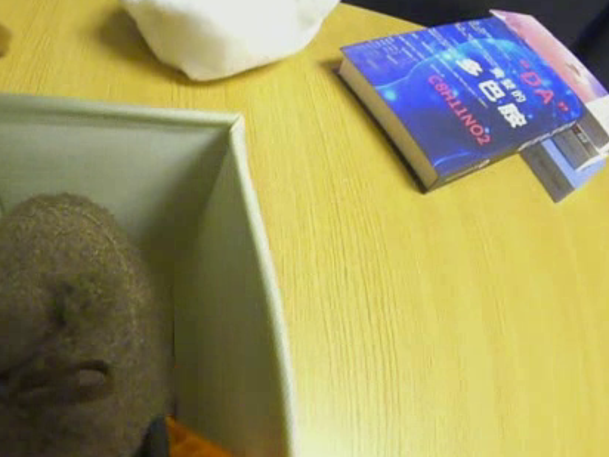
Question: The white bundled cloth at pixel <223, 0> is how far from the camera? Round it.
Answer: 33 cm

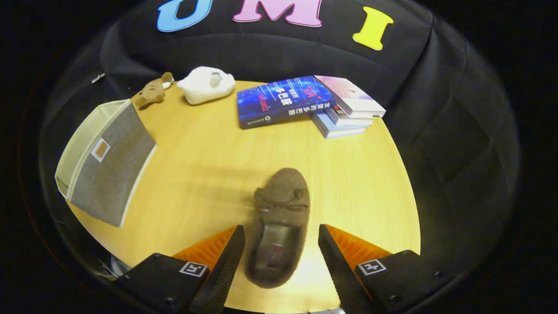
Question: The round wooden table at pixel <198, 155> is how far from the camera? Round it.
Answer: 36 cm

